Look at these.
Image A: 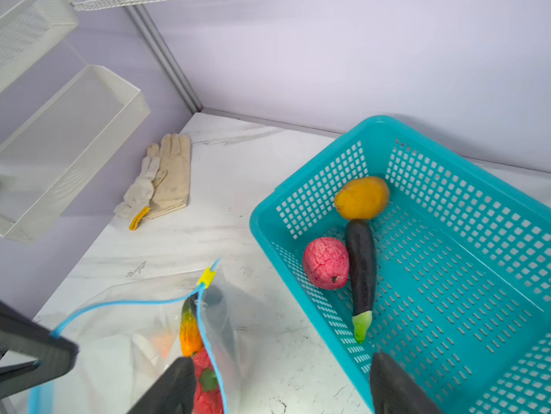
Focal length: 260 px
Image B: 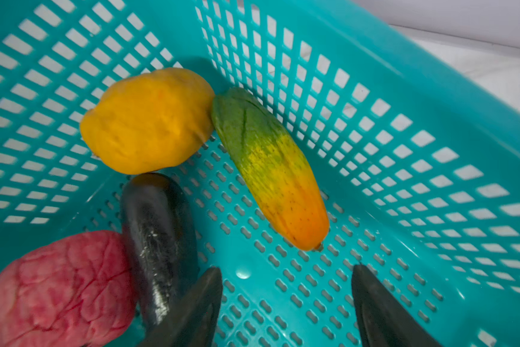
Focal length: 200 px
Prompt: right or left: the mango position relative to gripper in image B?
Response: left

